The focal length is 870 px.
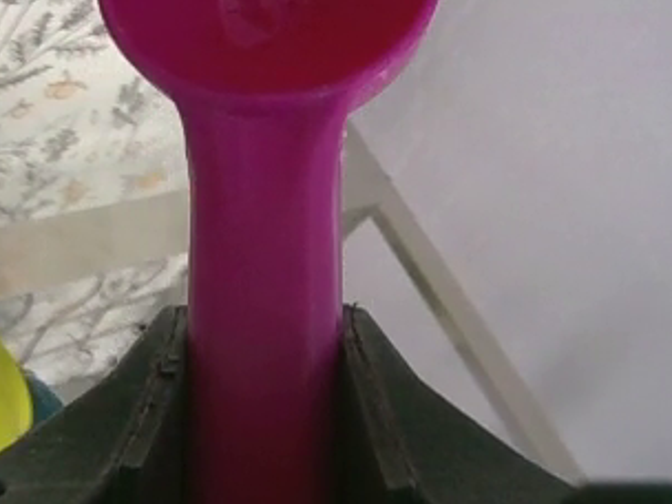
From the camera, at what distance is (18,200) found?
1.335 feet

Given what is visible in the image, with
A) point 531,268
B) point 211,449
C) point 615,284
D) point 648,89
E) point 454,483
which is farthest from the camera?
point 531,268

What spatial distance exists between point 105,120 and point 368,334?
0.984 ft

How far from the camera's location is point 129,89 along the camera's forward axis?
38.0 cm

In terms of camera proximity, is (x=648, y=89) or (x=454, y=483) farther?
(x=648, y=89)

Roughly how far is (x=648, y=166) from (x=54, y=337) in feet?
1.11

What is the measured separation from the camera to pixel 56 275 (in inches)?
12.83

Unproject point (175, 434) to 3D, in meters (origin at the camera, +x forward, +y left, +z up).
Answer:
(0.102, 0.019, -0.021)

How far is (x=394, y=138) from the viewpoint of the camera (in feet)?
1.75

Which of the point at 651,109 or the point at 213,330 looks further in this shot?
the point at 651,109

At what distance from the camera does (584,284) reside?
0.48m

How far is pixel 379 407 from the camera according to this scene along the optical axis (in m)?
0.09

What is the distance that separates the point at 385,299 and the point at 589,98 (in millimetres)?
171

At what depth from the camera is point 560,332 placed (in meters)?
0.50

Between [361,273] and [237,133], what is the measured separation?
435 millimetres

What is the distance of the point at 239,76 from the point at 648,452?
43.7 cm

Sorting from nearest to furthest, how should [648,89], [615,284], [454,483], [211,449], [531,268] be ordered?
[454,483], [211,449], [648,89], [615,284], [531,268]

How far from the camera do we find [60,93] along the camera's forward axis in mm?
355

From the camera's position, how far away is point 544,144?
1.563 feet

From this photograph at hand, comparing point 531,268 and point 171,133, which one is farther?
point 531,268

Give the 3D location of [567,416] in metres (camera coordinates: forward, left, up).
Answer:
(0.513, -0.132, -0.094)

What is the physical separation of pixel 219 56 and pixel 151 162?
34.9cm

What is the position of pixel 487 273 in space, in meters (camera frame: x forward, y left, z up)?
(0.520, -0.088, -0.012)
